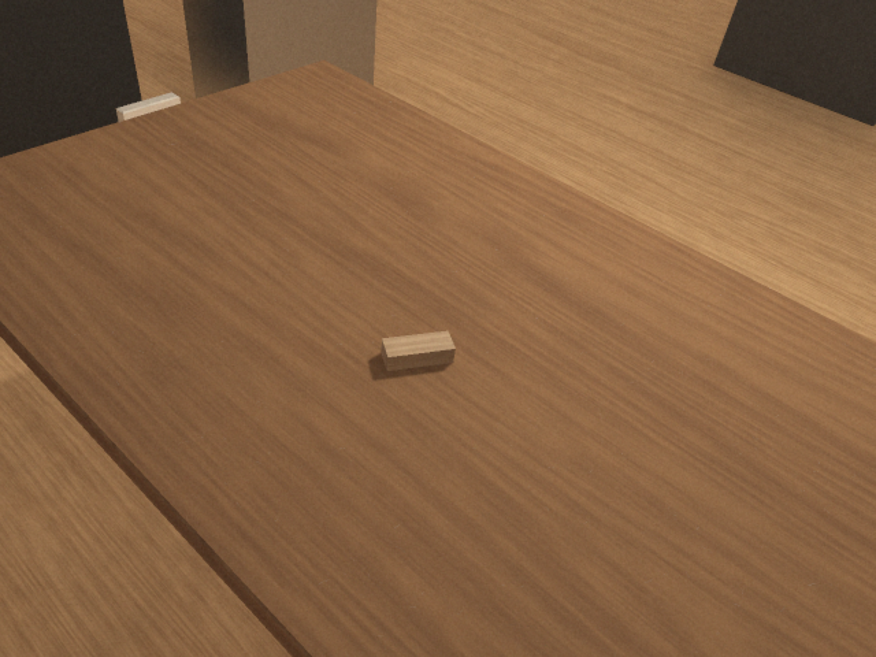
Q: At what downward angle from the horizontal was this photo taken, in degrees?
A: 43
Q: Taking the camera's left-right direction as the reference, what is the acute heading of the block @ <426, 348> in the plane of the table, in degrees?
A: 16
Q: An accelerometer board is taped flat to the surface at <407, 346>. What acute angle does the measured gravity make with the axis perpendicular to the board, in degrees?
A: 1
